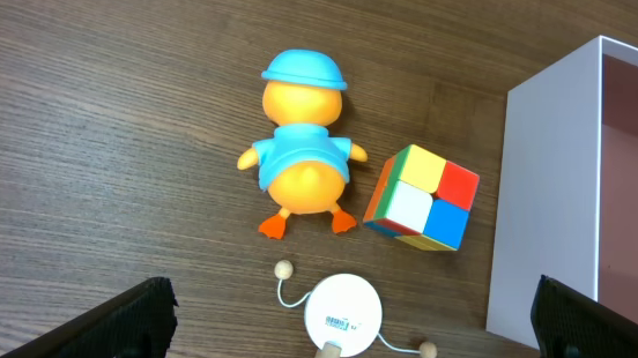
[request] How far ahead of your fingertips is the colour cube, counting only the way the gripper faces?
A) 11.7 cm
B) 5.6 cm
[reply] A
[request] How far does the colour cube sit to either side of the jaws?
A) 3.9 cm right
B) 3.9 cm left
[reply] A
